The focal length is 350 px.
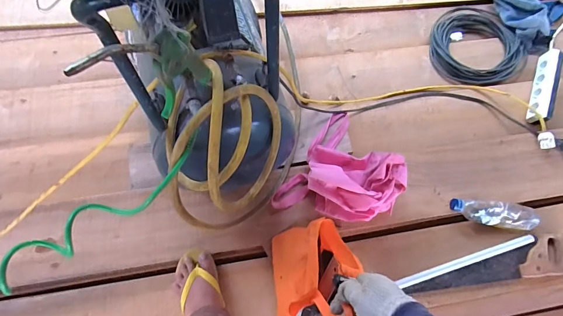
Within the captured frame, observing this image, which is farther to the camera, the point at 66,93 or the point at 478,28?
the point at 478,28

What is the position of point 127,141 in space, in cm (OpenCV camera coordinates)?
(-42.2, -4.6, 95.4)

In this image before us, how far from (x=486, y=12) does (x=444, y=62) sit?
293 mm

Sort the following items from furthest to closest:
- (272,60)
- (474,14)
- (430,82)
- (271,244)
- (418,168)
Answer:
(474,14) → (430,82) → (418,168) → (271,244) → (272,60)

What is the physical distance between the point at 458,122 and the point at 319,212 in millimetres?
526

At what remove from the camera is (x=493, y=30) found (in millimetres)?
1200

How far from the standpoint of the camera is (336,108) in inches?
40.28

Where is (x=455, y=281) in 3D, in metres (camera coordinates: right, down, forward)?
(0.437, 0.311, 0.875)

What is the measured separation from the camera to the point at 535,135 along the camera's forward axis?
1.019 metres

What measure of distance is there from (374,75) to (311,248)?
67.8 cm

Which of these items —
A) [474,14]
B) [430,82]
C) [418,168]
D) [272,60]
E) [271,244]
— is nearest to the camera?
[272,60]

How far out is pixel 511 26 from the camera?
3.881ft

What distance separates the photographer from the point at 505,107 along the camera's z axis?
1.077 metres

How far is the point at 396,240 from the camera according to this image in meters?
0.904

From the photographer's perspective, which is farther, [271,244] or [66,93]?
[66,93]

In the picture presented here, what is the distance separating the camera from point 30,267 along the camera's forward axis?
2.702 ft

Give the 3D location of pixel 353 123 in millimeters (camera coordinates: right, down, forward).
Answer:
(208, -101, 1011)

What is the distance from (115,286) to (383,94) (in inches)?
36.02

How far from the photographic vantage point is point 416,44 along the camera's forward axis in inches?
47.26

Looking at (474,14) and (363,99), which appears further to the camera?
(474,14)

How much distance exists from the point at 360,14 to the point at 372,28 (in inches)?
2.50

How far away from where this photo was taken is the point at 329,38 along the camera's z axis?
1.183 meters

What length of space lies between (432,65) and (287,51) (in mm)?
474
